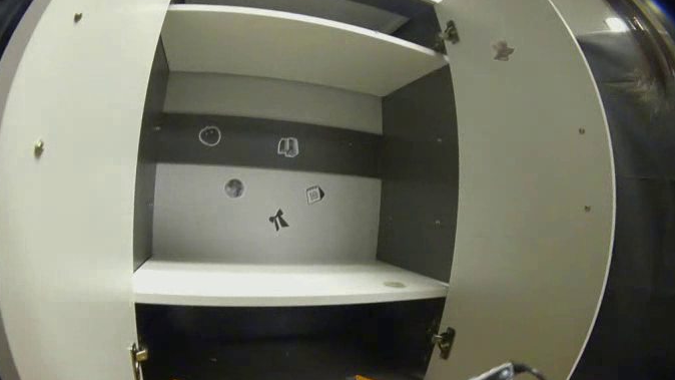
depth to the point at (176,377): 14.1 inches
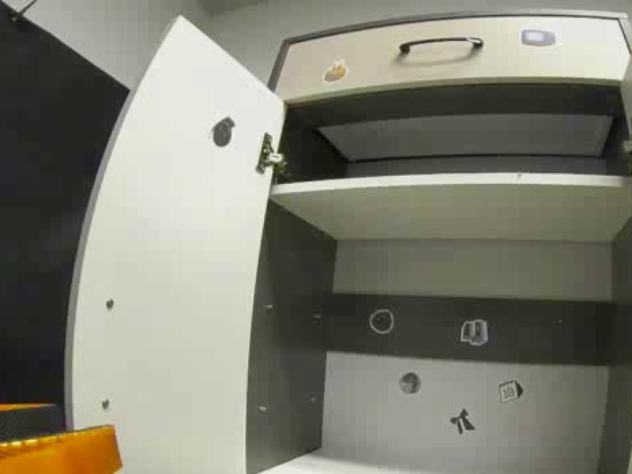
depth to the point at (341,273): 32.3 inches
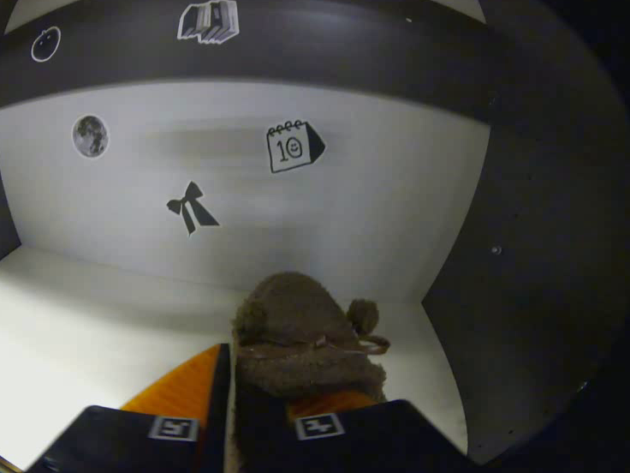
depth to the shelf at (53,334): 5.1 inches
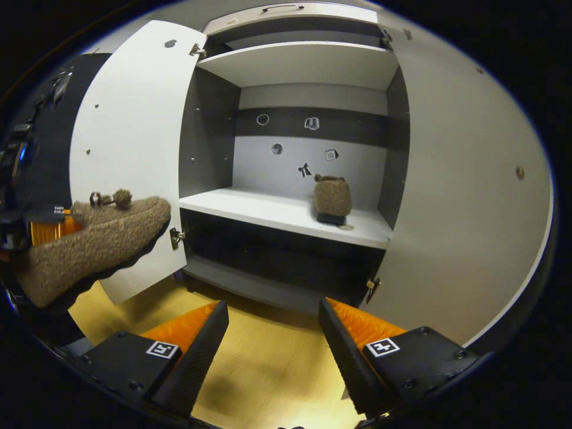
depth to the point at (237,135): 23.7 inches
